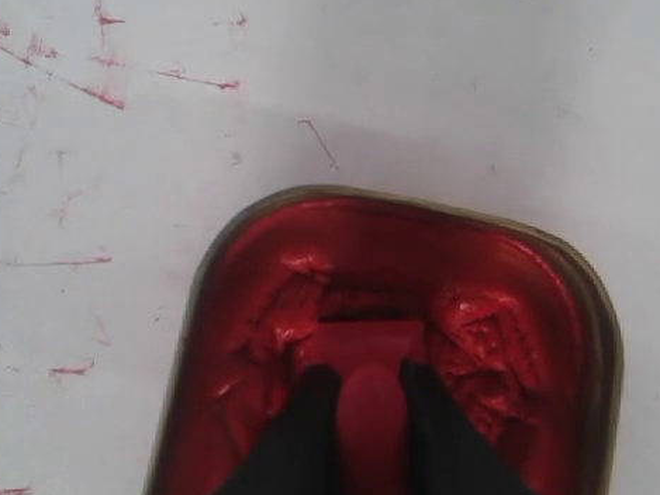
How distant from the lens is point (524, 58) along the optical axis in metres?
0.202

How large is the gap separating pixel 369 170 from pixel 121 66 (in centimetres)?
7.5

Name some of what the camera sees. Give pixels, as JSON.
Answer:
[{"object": "ink tin", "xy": [550, 325]}, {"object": "red stamp", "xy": [366, 345]}]

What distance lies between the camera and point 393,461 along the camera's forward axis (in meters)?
0.097

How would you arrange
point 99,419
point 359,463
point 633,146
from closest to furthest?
point 359,463 < point 99,419 < point 633,146

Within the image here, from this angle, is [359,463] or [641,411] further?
[641,411]

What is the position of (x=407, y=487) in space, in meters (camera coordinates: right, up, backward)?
(0.011, -0.034, -0.099)

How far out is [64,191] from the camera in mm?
188

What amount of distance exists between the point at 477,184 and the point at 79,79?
0.374 ft

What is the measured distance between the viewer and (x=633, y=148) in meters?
0.198

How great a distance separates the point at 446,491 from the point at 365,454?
0.064 ft

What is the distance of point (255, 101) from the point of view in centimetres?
19.5

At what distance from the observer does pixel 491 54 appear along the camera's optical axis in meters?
0.201

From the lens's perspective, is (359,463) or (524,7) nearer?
(359,463)

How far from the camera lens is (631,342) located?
0.188 metres

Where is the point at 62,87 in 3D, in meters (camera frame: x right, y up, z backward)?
(-0.073, 0.044, -0.193)

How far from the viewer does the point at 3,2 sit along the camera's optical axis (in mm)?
197

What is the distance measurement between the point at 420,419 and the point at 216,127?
122mm
